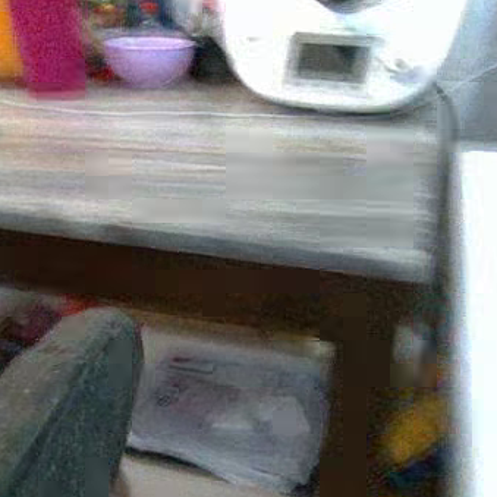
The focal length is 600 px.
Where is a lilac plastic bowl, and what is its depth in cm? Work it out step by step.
Position in the image: (144, 60)
Edges: (107, 62), (191, 62)
Size in the image = 191 - 107 = 84 px
True size ~ 11.8 cm
Depth = focal length * true size / size in the image = 600 * 11.8 / 84 = 84.3 cm
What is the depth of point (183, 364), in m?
0.981
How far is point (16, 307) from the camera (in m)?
1.162
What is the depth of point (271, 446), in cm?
83.8
